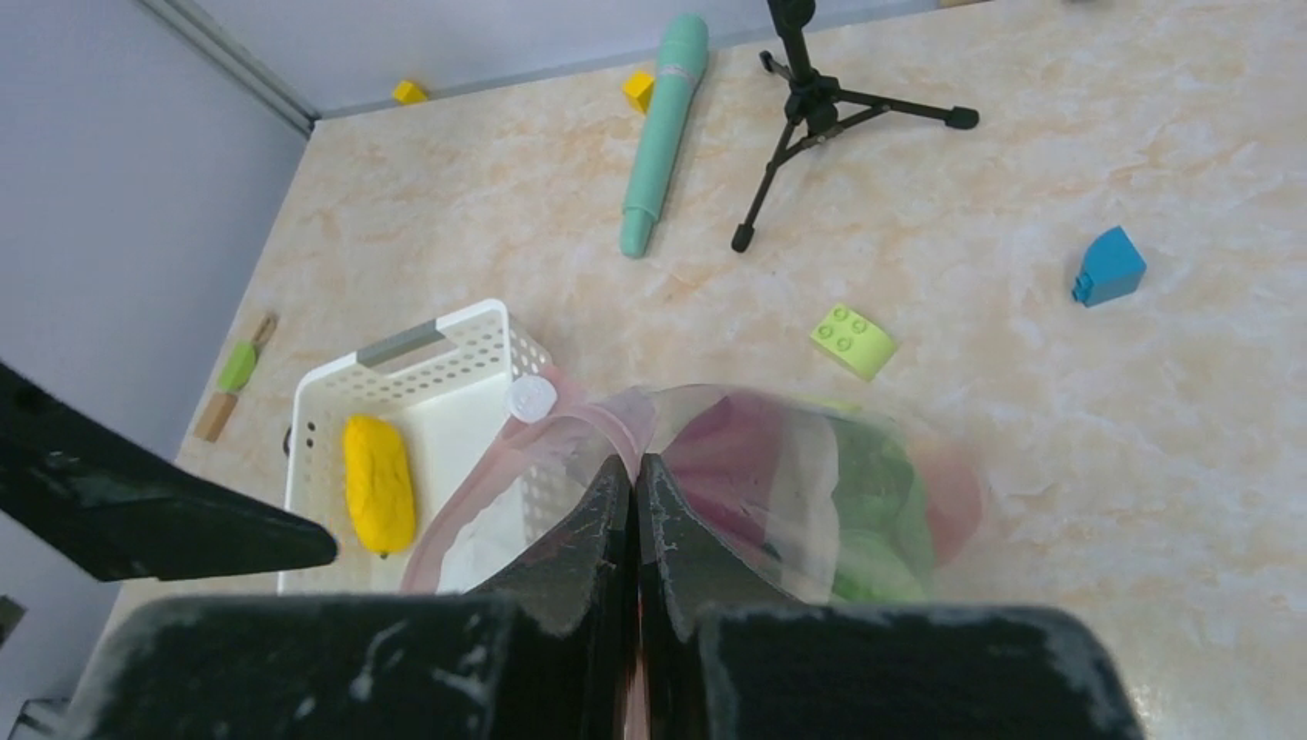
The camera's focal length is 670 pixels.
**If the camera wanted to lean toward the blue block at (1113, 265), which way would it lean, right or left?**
Right.

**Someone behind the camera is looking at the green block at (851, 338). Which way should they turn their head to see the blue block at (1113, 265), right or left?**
Right.

